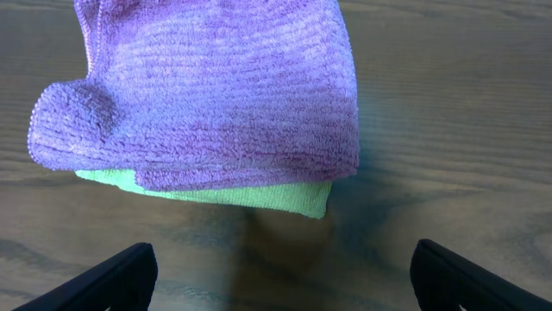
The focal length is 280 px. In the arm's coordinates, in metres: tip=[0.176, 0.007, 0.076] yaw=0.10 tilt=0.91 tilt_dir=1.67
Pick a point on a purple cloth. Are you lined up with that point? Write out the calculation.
Purple cloth: at (213, 98)
Going straight down, the gripper lands at: (275, 273)
Offset right in the picture ≈ -0.035 m
Offset up in the picture ≈ 0.085 m
Picture right, in the arm's axes = (cos(yaw), sin(yaw)) = (cos(0.10), sin(0.10)) = (0.995, 0.100)
Picture up, in the arm's axes = (-sin(yaw), cos(yaw)) = (-0.100, 0.995)
Move = offset right · picture right + offset up · picture up = -0.035 · (0.995, 0.100) + 0.085 · (-0.100, 0.995) = (-0.043, 0.081) m
Target = tip + move = (0.176, 0.007) + (-0.043, 0.081) = (0.133, 0.088) m
Distance to move = √((-0.043)² + 0.081²) = 0.092 m
Lined up (within 0.02 m)? 0.092 ≥ 0.02, so no
